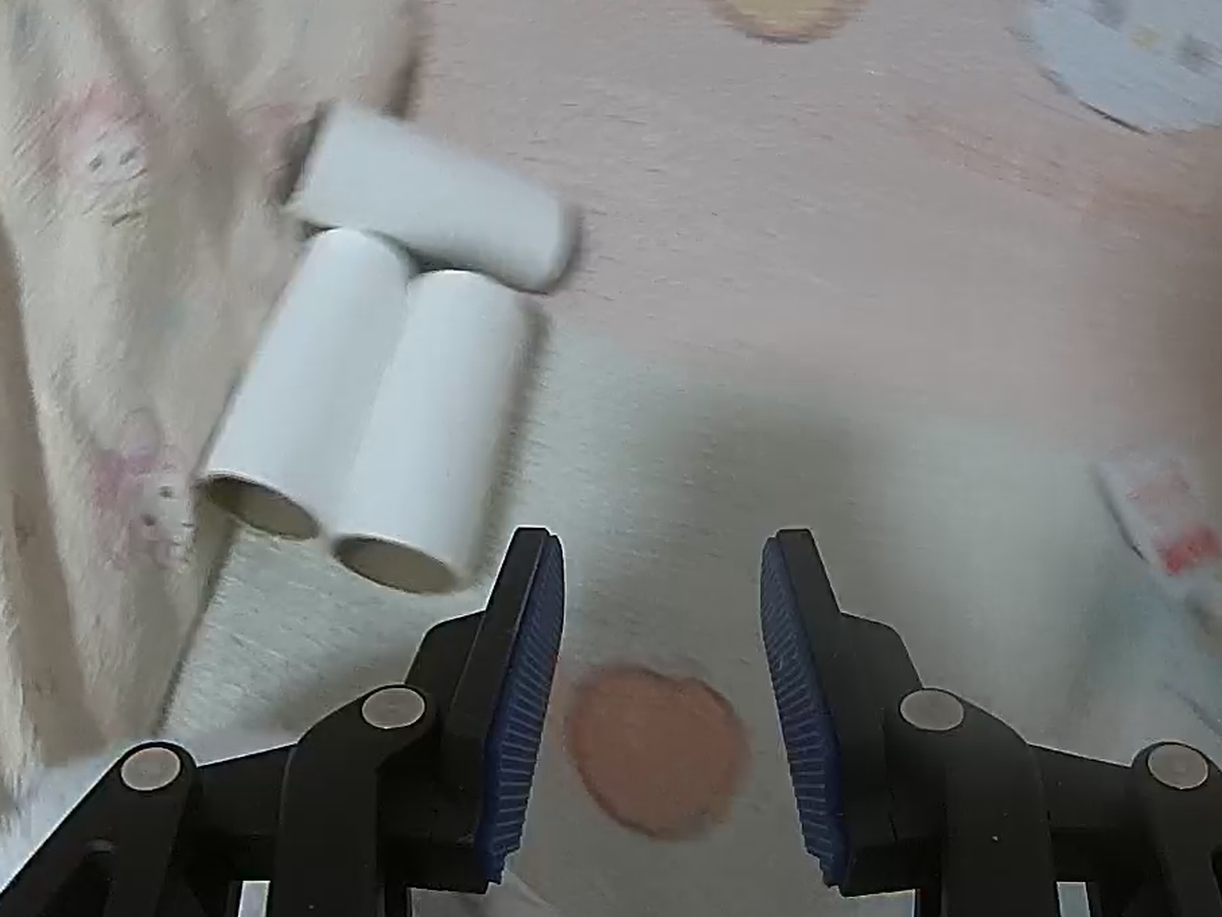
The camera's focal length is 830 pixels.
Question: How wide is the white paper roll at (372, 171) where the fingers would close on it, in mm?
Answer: Approximately 38 mm

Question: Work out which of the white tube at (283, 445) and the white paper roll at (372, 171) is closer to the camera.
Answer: The white tube

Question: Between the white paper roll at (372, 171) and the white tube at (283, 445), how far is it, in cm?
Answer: Approximately 9.0 cm

